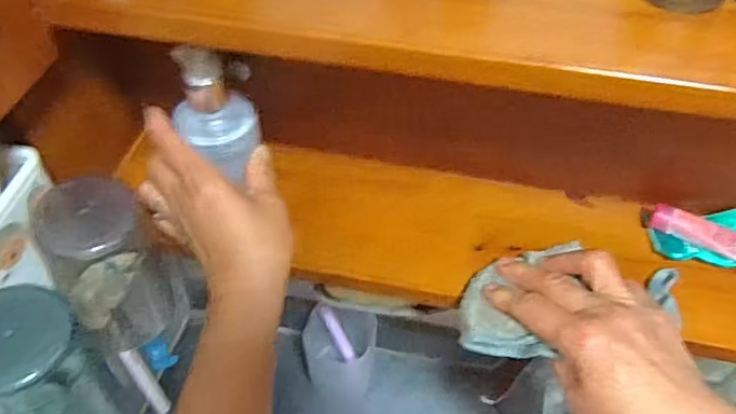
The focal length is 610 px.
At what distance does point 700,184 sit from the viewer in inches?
18.03

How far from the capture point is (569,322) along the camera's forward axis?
0.345 metres

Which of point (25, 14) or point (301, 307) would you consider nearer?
point (25, 14)

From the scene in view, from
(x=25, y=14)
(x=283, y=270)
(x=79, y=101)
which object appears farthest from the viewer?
(x=79, y=101)

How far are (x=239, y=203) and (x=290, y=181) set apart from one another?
0.099 meters

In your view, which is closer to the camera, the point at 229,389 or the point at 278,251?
the point at 229,389

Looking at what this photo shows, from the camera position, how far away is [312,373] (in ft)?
2.220

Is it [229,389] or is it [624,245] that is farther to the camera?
[624,245]

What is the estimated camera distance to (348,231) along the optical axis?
44.8cm

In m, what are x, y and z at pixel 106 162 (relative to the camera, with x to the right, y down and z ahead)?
(-0.192, -0.033, 0.451)

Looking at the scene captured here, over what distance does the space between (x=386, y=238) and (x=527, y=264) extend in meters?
0.103

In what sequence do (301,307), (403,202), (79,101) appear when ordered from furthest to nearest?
1. (301,307)
2. (403,202)
3. (79,101)

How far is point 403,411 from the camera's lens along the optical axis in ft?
2.280

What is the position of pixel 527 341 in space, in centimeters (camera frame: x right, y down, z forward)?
(9.7, 8.2, 37.4)

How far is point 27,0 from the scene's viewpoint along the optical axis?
31.5 cm

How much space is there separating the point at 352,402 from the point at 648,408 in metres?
0.422

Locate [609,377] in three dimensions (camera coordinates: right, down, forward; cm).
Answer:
(12.8, 9.1, 32.6)

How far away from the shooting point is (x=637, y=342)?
33.6cm

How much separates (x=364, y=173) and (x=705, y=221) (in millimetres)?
248

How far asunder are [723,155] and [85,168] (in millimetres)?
459

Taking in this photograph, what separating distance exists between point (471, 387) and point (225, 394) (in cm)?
43.0

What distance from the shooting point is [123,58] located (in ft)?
1.462

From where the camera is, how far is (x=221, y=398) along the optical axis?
12.91 inches
